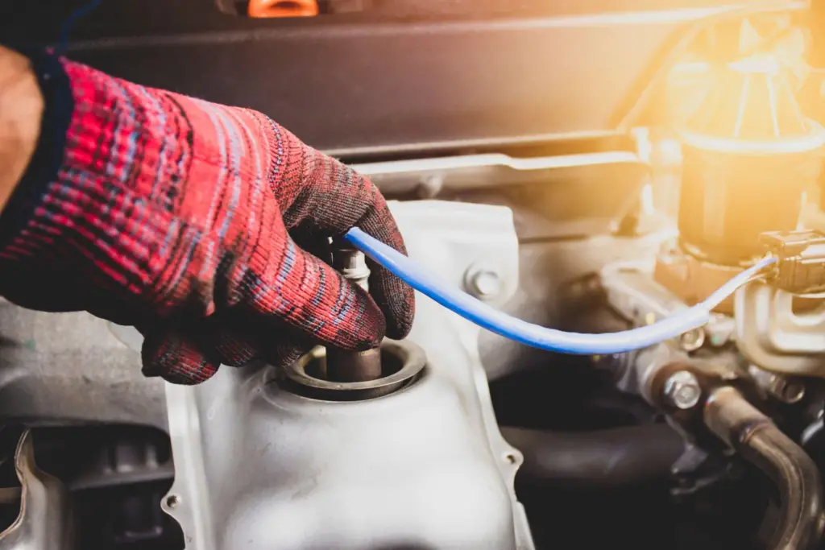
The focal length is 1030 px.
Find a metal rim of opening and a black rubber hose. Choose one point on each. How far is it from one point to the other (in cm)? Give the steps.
Metal rim of opening: pixel (357, 389), depth ≈ 52.9 cm
Black rubber hose: pixel (595, 455), depth ≈ 66.5 cm
Gap across the image ≈ 15.7 cm
Depth gap = 66.5 - 52.9 = 13.6 cm
Total distance = sqrt(gap across the image^2 + depth gap^2) = sqrt(15.7^2 + 13.6^2) = 20.8 cm
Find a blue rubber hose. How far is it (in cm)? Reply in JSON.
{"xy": [543, 333], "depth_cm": 48.2}
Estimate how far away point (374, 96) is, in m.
0.63
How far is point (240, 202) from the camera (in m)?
0.42
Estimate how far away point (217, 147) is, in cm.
42.1
